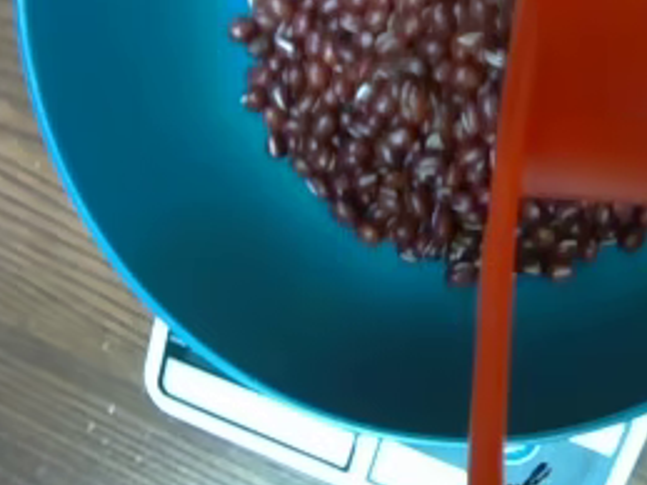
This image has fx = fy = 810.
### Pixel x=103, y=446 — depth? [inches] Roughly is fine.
Pixel x=103, y=446 sits about 12 inches away.

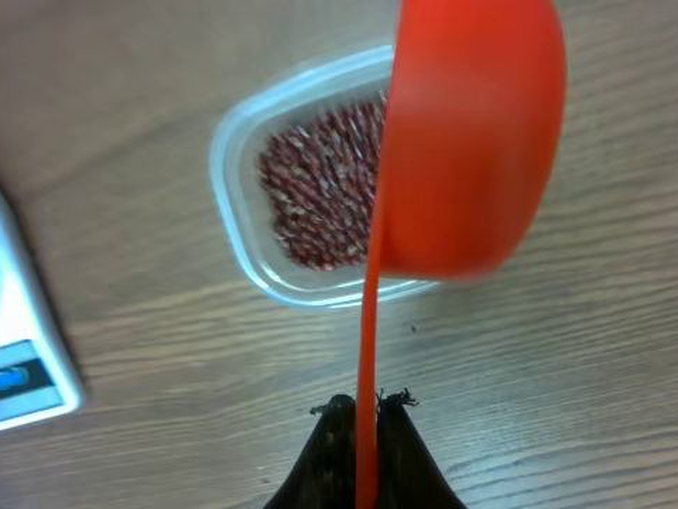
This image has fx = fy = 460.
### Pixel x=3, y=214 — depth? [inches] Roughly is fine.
Pixel x=3, y=214 sits about 13 inches away.

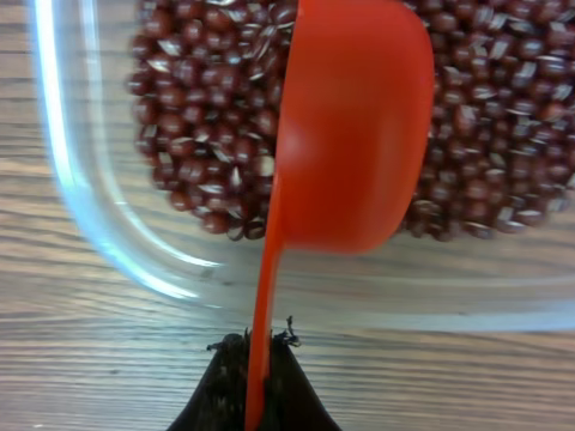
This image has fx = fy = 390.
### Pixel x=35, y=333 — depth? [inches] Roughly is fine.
Pixel x=35, y=333 sits about 7 inches away.

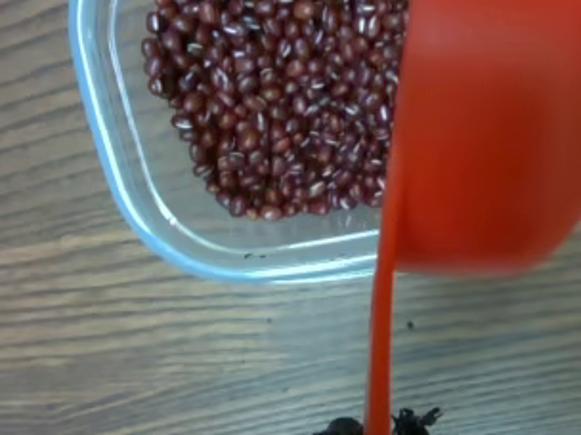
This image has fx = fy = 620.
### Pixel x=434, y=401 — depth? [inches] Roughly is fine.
Pixel x=434, y=401 sits about 10 inches away.

